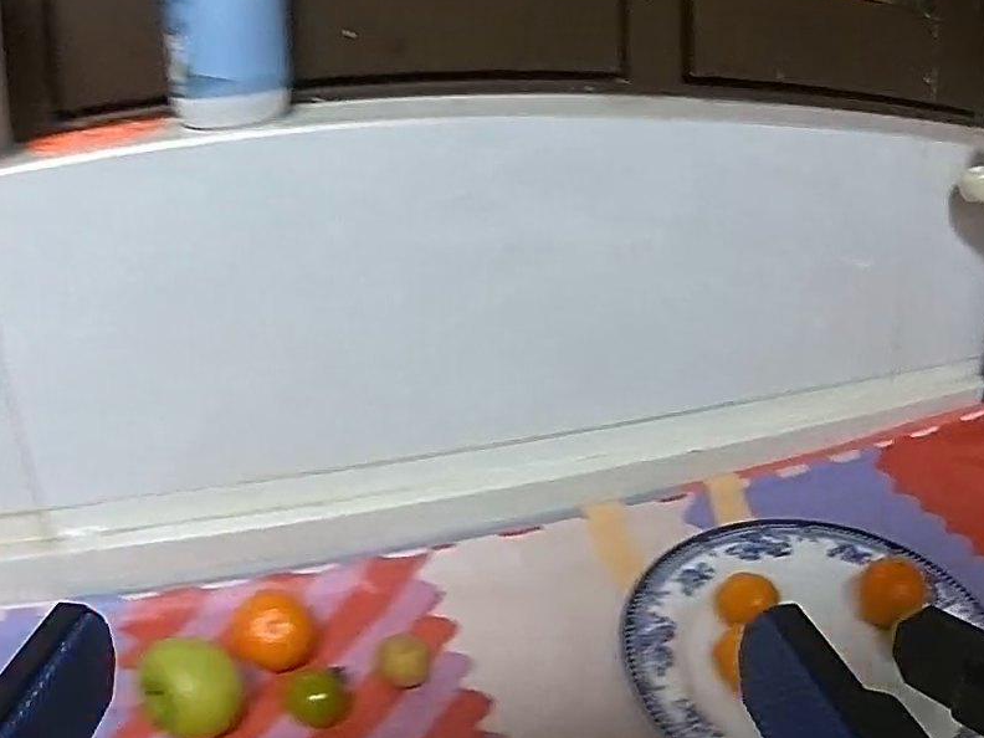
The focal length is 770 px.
Which way, right or left, should you tell someone standing behind the camera and facing the same way to turn so the orange fruit at (x=272, y=628) is straight ahead? -> Left
Would the horizontal pixel coordinate of the centre be larger than that of the blue-patterned plate at (x=672, y=628)? -> No
Of the two upright gridlines in a rule-of-thirds overlay, which one, right or left, is closer to the small green fruit at (x=313, y=696)? -> Left
If this photo were cut into a left photo and a right photo, which one, left or right, would the small green fruit at (x=313, y=696) mostly be missing from? -> Right
